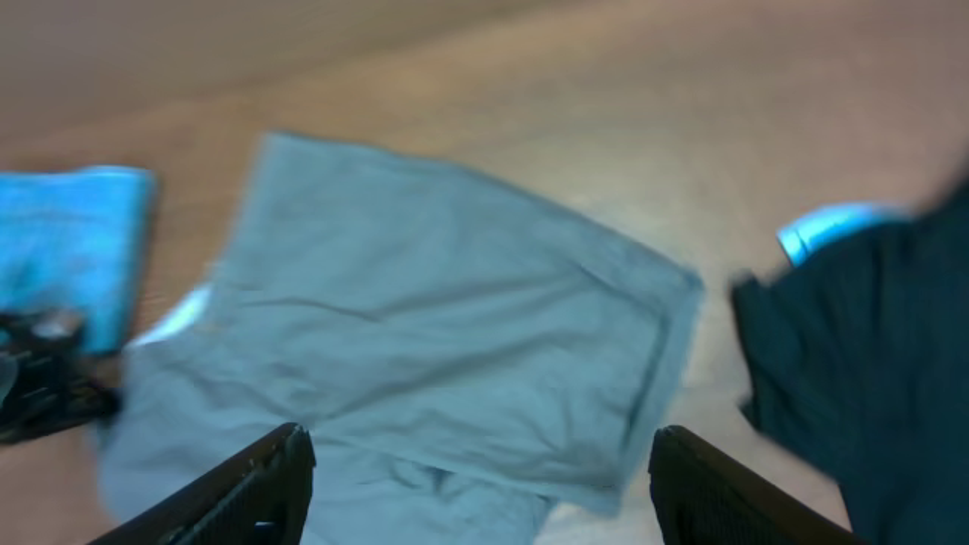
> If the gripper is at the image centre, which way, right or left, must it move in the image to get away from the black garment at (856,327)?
left
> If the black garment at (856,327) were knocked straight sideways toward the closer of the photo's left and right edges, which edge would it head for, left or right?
right
